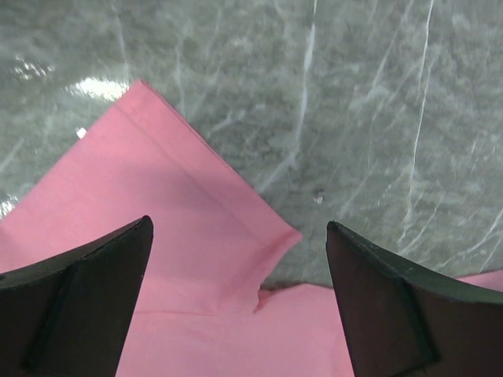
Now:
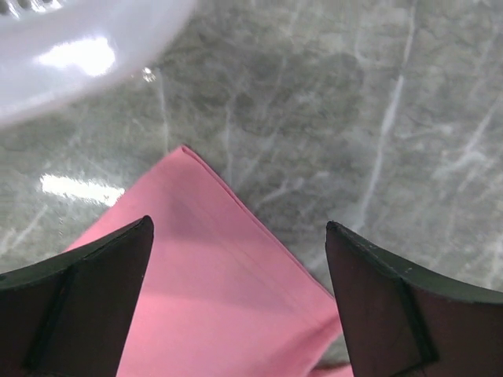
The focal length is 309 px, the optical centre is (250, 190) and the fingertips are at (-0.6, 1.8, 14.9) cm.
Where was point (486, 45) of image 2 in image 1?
[374, 1]
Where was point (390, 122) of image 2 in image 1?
[309, 62]
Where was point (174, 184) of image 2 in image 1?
[138, 117]
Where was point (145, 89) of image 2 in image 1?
[107, 34]
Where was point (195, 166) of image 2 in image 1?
[155, 101]
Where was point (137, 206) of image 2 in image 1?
[107, 136]
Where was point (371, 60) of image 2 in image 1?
[288, 12]
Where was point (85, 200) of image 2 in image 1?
[58, 133]
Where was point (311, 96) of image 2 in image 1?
[244, 41]
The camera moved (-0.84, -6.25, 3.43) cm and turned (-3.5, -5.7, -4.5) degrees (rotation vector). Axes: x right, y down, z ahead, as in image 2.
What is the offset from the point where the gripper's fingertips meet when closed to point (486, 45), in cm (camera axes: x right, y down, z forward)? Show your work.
In image 1: (374, 1)
Lens distortion: small
With the camera's turn undone = (374, 1) rotated by (3.5, 5.7, 4.5) degrees = (434, -24)
Shift in y = -24 - 45 = -69 px
Pixels from centre = -24 - 190 = -214 px
Depth = (focal length * move down - pixels from centre * move ahead) / shift = (309 * (-6.25) - (-214) * 3.43) / (-69) = (-1931.25 - (-734.02)) / (-69) = -1197.23 / (-69) = 17.4 cm
Right of the camera: about 13.5 cm
Down from the camera: about -8.3 cm
Offset = (right, down, depth) - fingertips = (13.5, -8.3, 17.4) - (-0.6, 1.8, 14.9) = (14.1, -10.1, 2.5) cm
Would the fingertips close on that exact spot? no
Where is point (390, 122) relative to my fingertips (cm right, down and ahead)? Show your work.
In image 1: (309, 62)
Lens distortion: small
With the camera's turn undone = (309, 62) rotated by (3.5, 5.7, 4.5) degrees = (355, 42)
Shift in y = 42 - 122 = -80 px
Pixels from centre = 42 - 190 = -148 px
Depth = (focal length * move down - pixels from centre * move ahead) / shift = (309 * (-6.25) - (-148) * 3.43) / (-80) = (-1931.25 - (-507.64)) / (-80) = -1423.61 / (-80) = 17.8 cm
Right of the camera = (x - centre x) * depth / focal length = (390 - 250) * 17.8 / 309 = 8.1 cm
Down from the camera = (y - centre y) * depth / focal length = (122 - 190) * 17.8 / 309 = -3.9 cm
Offset = (right, down, depth) - fingertips = (8.1, -3.9, 17.8) - (-0.6, 1.8, 14.9) = (8.7, -5.7, 2.9) cm
Would the fingertips close on that exact spot? no
